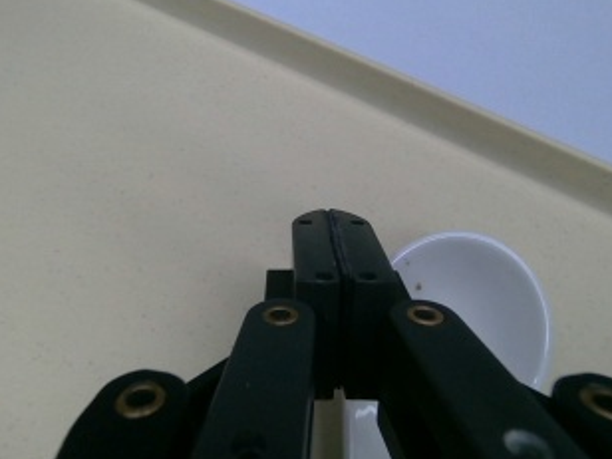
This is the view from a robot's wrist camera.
Looking at this photo, what's the depth of the point seen at [473, 291]? Roughly is fine. Tell me briefly.
0.11 meters from the camera.

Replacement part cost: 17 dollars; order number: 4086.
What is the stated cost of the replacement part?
17 dollars

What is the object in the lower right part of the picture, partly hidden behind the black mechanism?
It is a glossy white, rounded, hollow object resembling a bowl or the head of a large spoon.

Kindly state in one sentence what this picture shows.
The picture shows a black gripper above a cream-coloured surface, with a glossy white, rounded object partly hidden behind it.

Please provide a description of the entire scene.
A black gripper with its two fingers closed together extends from the bottom edge over a plain cream-coloured surface. A glossy white, rounded, hollow object lies partly hidden behind it on the right. A raised cream edge runs diagonally across the upper right, with a pale bluish area beyond it.

